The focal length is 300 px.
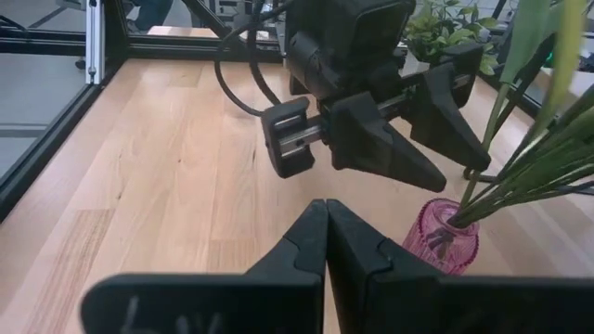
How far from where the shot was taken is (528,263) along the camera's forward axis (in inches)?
11.49

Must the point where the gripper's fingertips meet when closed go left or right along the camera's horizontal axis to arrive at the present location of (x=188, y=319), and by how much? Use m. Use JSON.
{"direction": "left", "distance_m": 0.024}

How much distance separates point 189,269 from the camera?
0.26 m

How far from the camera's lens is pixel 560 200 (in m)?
0.36

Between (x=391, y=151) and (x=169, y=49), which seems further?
(x=169, y=49)

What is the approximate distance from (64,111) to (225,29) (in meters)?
0.29

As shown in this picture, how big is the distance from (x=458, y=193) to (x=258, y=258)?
9.83 inches

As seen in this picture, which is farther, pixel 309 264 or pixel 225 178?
pixel 225 178

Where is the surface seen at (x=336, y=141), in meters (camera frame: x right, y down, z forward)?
(0.029, -0.018, 0.216)

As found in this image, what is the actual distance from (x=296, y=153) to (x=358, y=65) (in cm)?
8.0

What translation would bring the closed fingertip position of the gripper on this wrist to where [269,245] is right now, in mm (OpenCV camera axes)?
(-35, 55, 171)

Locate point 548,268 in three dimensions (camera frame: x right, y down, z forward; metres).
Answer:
(0.245, 0.100, 0.289)

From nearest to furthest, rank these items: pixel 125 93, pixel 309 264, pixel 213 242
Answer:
pixel 309 264, pixel 213 242, pixel 125 93

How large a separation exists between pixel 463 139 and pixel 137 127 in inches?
14.98

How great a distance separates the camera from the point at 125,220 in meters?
0.29

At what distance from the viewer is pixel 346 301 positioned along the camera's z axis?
0.08 metres

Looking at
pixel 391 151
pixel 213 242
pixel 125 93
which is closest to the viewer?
pixel 391 151

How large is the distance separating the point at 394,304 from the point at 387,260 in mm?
16

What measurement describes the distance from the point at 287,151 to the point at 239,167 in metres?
0.15

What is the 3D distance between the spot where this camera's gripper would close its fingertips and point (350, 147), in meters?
0.11

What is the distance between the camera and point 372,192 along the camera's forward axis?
347 mm

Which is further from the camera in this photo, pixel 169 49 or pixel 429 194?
pixel 169 49

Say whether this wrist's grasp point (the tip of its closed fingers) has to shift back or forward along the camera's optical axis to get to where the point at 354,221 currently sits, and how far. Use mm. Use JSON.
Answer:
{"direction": "back", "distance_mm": 24}

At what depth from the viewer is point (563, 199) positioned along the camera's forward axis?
1.199 ft

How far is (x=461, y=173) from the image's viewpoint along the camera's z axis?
38.5 cm

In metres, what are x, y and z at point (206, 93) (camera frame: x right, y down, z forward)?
(-0.143, -0.116, 0.478)

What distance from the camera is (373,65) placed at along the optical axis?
22.6cm
